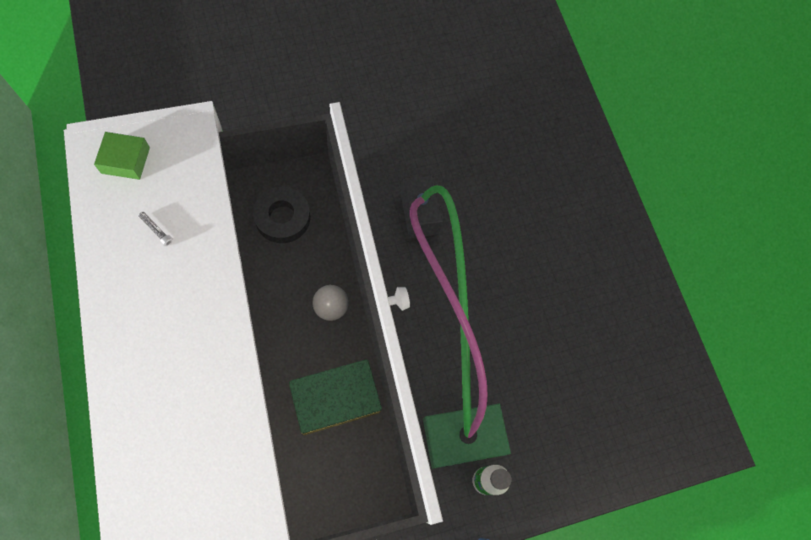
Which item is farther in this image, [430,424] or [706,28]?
[706,28]

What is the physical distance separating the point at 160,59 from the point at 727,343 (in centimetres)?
167.5

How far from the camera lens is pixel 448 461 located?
105.3 cm

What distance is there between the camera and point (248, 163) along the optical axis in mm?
840

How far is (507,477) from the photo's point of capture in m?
0.97

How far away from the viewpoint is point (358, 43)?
1362 millimetres

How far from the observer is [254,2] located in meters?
1.38

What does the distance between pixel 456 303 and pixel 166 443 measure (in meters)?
0.47

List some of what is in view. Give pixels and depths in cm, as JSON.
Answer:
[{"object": "bolt", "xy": [156, 229], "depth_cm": 68.0}, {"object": "bottle", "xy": [492, 480], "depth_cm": 96.9}]

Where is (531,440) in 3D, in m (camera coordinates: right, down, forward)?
(0.219, 0.295, 1.117)

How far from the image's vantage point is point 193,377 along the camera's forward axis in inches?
25.28

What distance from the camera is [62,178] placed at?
1.89 m

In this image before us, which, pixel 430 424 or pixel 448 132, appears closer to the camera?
pixel 430 424

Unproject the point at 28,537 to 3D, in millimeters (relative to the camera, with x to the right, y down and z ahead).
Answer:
(-784, 558, 1340)

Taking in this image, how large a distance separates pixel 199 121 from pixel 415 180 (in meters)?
0.52

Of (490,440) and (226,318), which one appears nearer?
(226,318)

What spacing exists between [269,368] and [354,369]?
0.10 meters

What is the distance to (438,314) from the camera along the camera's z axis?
1179 mm
